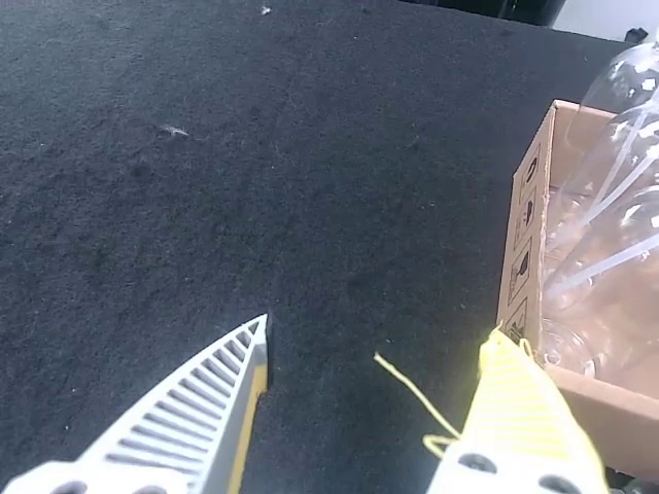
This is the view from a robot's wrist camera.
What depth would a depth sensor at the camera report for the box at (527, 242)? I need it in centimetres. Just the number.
20.2
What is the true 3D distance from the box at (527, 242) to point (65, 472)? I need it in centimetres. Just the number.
18.7
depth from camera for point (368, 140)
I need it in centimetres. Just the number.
28.4
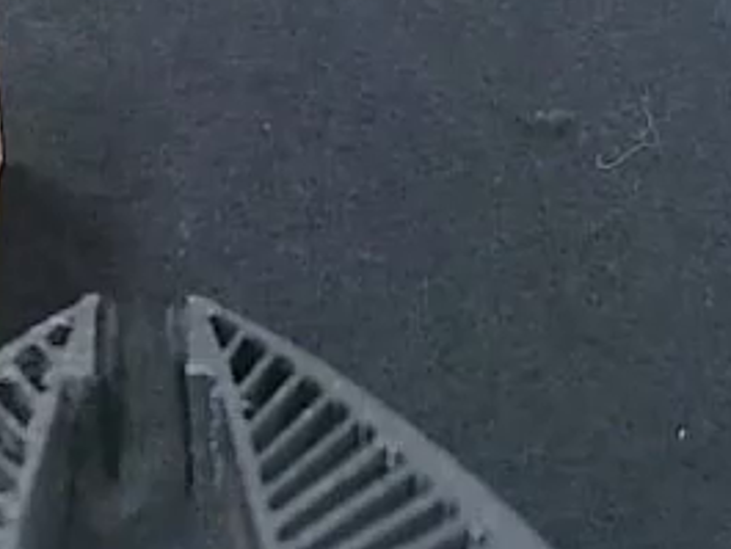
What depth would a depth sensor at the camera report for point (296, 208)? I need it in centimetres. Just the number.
27.3
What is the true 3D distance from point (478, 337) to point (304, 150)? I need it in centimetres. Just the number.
6.1
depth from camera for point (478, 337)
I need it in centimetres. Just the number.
25.6
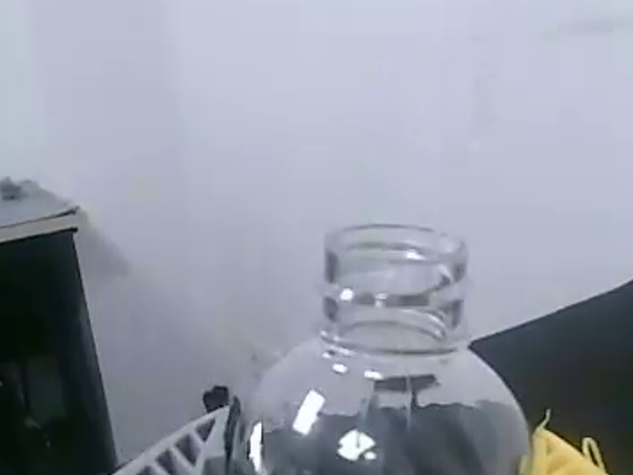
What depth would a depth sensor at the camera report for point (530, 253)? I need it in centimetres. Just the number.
86.7
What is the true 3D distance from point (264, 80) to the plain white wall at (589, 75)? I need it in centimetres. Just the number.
54.0
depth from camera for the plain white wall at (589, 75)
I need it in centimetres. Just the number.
76.7
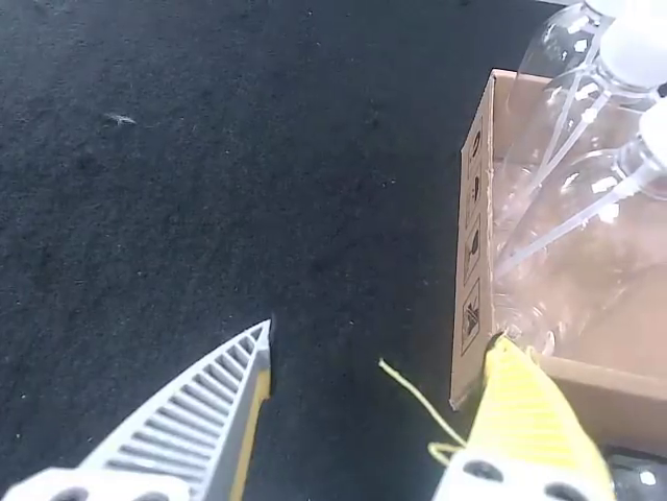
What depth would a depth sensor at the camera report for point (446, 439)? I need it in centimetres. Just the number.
18.3
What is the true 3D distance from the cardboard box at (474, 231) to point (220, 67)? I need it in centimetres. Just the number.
19.3
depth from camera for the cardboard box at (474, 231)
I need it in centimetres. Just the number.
19.7
